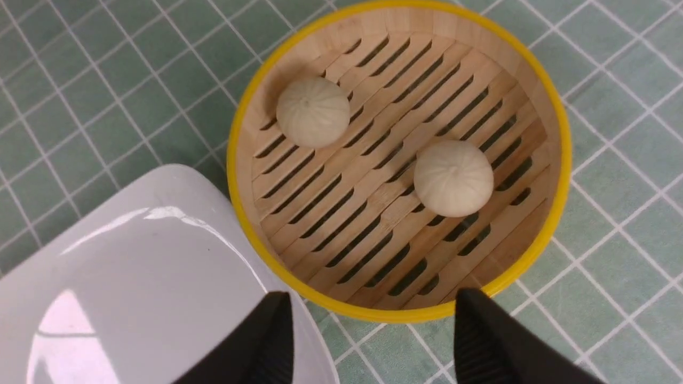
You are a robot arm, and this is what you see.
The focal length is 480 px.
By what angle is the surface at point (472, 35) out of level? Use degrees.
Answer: 79
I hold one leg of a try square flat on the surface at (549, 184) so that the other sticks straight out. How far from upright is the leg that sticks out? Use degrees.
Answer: 59
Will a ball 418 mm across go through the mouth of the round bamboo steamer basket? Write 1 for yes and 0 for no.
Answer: 0
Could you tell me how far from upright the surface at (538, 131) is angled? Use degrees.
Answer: 38
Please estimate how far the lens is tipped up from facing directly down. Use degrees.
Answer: 21
